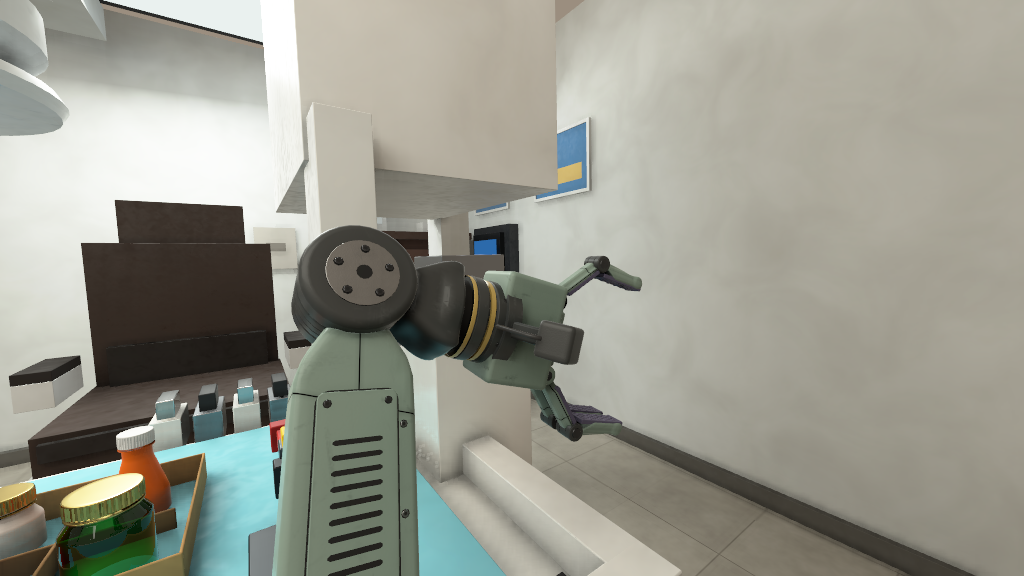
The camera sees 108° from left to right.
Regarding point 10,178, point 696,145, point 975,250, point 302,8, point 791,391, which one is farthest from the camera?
point 10,178

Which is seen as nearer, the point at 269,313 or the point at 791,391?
the point at 791,391

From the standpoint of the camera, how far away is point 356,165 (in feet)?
2.504

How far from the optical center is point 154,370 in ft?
5.795

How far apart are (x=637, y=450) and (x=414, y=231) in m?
2.853

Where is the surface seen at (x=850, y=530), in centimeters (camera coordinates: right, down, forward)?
(141.0, 101.0, 155.6)

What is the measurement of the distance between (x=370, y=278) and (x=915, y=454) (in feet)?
6.874

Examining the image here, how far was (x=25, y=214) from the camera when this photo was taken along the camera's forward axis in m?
2.389

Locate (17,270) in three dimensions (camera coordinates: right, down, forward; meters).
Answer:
(-3.153, -0.112, 2.381)

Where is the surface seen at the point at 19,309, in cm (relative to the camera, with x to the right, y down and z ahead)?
(-315.6, 13.8, 239.3)

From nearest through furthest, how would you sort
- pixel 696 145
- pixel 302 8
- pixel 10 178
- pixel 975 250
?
pixel 302 8 → pixel 975 250 → pixel 696 145 → pixel 10 178

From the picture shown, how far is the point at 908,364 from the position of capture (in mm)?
1409

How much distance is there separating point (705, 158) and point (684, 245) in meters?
0.466

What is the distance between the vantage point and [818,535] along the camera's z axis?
1.628 metres

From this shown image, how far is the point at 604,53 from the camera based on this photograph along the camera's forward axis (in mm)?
2463

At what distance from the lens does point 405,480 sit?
0.199 metres

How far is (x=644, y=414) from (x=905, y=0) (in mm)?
2198

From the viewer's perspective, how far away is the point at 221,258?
75.68 inches

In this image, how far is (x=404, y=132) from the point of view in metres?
0.907

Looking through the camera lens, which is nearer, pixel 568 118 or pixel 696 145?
pixel 696 145

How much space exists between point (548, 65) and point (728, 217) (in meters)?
1.280

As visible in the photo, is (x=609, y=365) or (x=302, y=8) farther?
(x=609, y=365)

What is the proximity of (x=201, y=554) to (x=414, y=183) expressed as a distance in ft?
2.849
